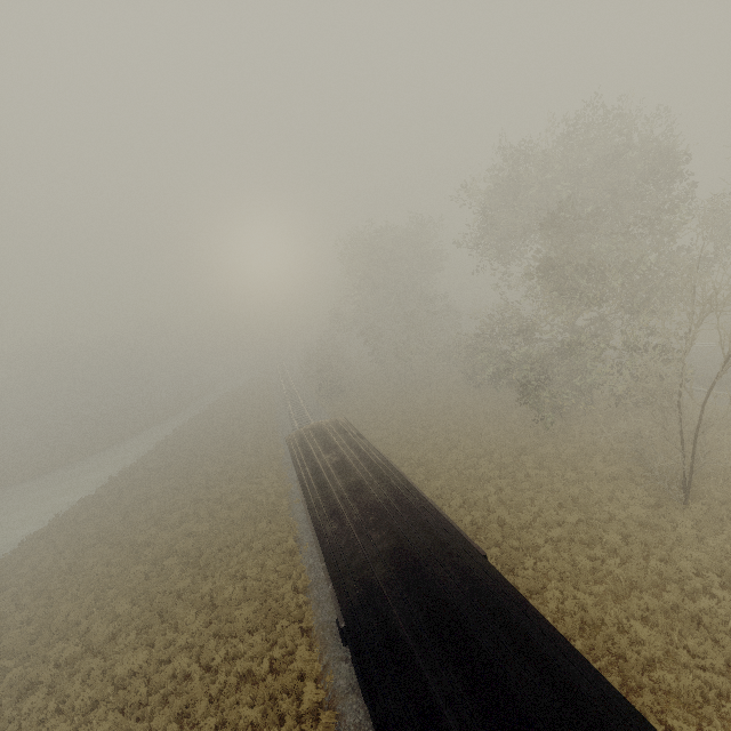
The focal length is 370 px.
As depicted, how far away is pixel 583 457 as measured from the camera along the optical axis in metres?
20.8

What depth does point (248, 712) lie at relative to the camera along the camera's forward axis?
11.5 m

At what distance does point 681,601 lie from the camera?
1176cm

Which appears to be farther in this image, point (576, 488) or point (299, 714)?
point (576, 488)

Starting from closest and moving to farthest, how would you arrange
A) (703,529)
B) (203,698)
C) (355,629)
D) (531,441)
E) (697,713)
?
1. (355,629)
2. (697,713)
3. (203,698)
4. (703,529)
5. (531,441)

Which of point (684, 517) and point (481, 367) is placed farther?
point (481, 367)

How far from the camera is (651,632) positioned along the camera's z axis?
36.0ft

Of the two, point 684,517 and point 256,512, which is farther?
point 256,512

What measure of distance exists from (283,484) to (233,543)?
5.77 metres

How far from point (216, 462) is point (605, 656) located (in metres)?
30.8

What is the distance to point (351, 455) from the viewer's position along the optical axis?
1532cm

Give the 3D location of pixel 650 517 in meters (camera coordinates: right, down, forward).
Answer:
(11.74, 6.28, 15.06)

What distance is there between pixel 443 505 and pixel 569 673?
1429 centimetres

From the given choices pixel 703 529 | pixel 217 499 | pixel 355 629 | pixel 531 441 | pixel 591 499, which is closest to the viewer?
pixel 355 629

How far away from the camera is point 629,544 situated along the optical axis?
14.1 metres

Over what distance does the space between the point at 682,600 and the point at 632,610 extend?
1.68m
